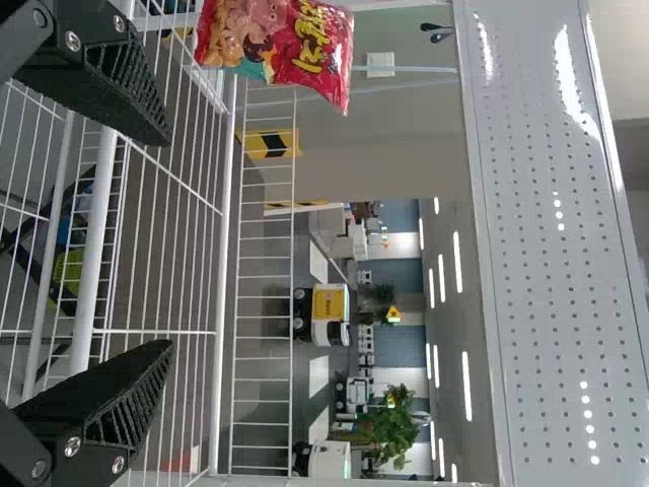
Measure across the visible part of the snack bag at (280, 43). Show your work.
True span ≈ 21.6 cm
Endpoints: (199, 21), (351, 63)
Span in the image = √((351 - 199)² + (63 - 21)²) = 158 px
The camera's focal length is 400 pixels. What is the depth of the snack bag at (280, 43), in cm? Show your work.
Distance from the camera = focal length × true span / span in the image = 400 × 21.6 / 158 = 54.7 cm
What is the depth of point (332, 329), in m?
4.774
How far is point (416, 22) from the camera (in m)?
1.789
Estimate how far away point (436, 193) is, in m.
2.275
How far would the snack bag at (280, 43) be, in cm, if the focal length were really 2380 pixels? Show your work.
Distance from the camera = focal length × true span / span in the image = 2380 × 21.6 / 158 = 325.4 cm
